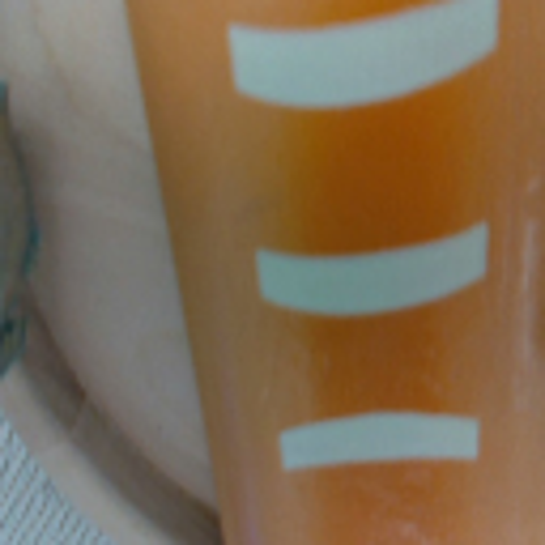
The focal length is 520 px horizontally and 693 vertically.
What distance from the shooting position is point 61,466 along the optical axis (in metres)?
0.101
